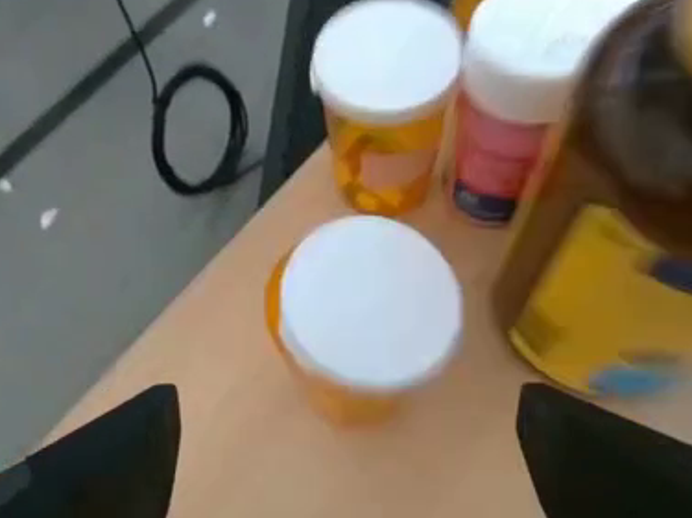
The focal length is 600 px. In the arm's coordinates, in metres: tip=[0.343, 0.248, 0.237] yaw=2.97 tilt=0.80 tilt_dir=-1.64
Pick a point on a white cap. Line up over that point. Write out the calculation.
White cap: pixel (353, 332)
Going straight down, the gripper lands at: (360, 492)
Gap right in the image ≈ 0.000 m
Gap up in the image ≈ 0.026 m
Image right, in the arm's axes = (cos(yaw), sin(yaw)) = (cos(2.97), sin(2.97)) = (-0.985, 0.171)
Image up, in the arm's axes = (-sin(yaw), cos(yaw)) = (-0.171, -0.985)
Move = gap right · image right + gap up · image up = 0.000 · (-0.985, 0.171) + 0.026 · (-0.171, -0.985) = (-0.004, -0.026) m
Goal = tip + move = (0.343, 0.248) + (-0.004, -0.026) = (0.339, 0.222) m
Distance to move = √((-0.004)² + (-0.026)²) = 0.026 m
Already lined up (within 0.02 m)? 0.026 ≥ 0.02, so no
